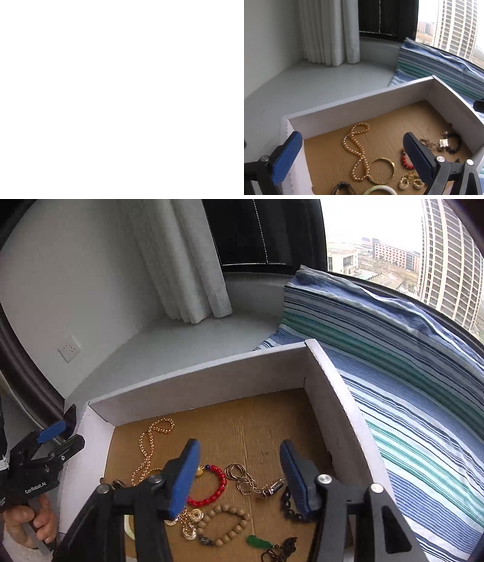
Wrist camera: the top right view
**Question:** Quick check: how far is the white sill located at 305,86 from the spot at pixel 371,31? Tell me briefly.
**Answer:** approx 50.6 cm

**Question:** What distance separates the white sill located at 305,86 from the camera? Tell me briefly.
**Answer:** The camera is 46.6 cm from the white sill located at 305,86.

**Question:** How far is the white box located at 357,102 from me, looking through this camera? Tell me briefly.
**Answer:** The white box located at 357,102 sits about 27.8 cm away.

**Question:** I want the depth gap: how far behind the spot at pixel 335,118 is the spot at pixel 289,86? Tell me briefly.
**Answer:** Around 18.5 cm deeper.

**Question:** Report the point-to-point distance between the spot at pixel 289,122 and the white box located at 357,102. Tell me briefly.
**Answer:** Best guess: 15.7 cm.

